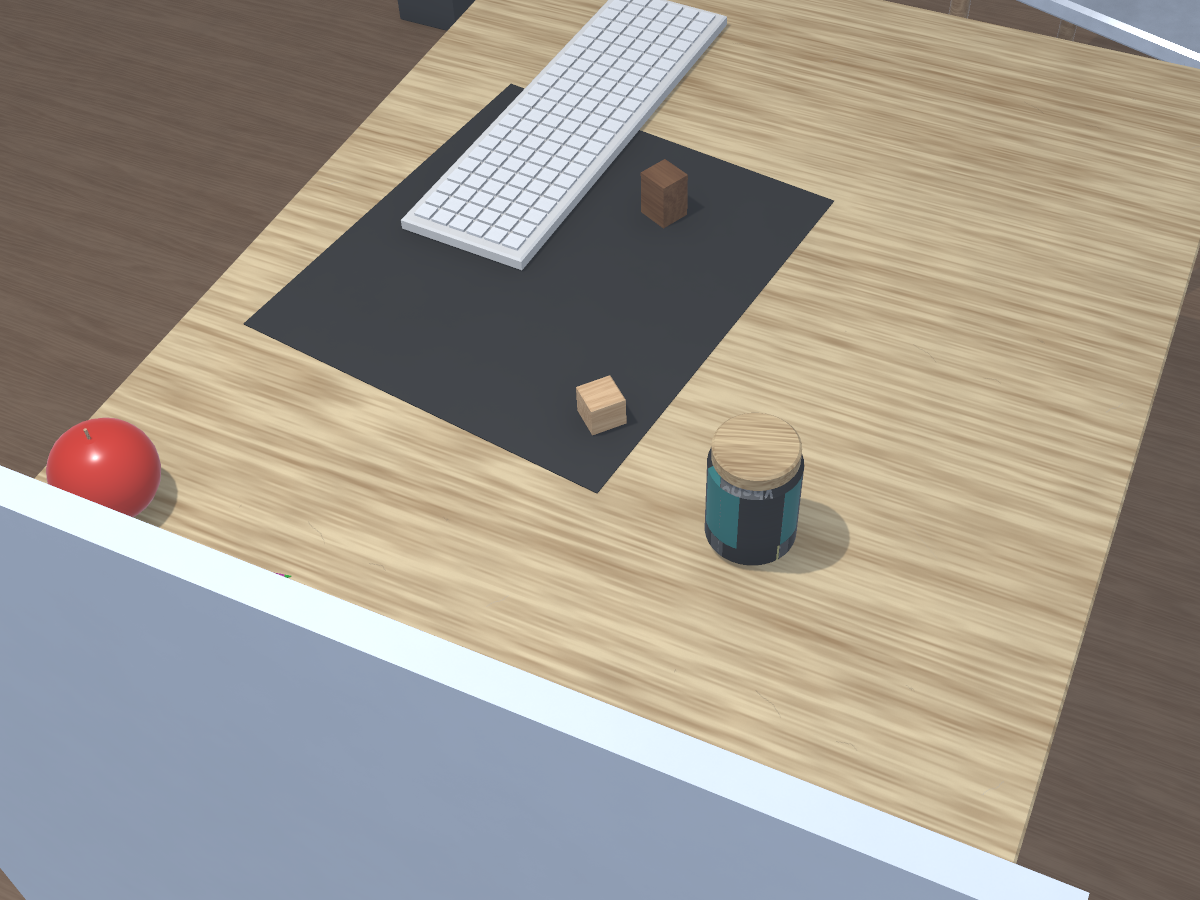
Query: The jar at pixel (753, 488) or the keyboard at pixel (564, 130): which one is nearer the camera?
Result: The jar, I think.
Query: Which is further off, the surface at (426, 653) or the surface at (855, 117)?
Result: It's the surface at (855, 117).
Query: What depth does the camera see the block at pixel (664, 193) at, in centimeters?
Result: Close to 130.3 cm.
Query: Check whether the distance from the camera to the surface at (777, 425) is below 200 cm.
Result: yes
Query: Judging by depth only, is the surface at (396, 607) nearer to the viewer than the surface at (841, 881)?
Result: no
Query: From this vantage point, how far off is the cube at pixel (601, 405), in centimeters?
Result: I'd say 114.9 cm.
